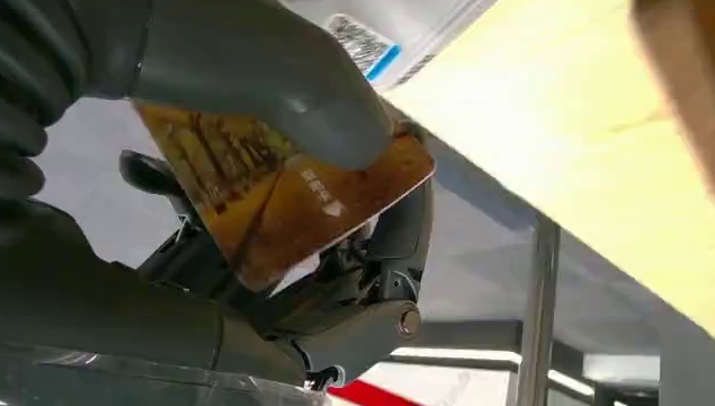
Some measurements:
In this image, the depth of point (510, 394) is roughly 9.2 feet.
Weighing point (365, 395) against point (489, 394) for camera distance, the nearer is point (365, 395).
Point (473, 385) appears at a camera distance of 9.8 feet.
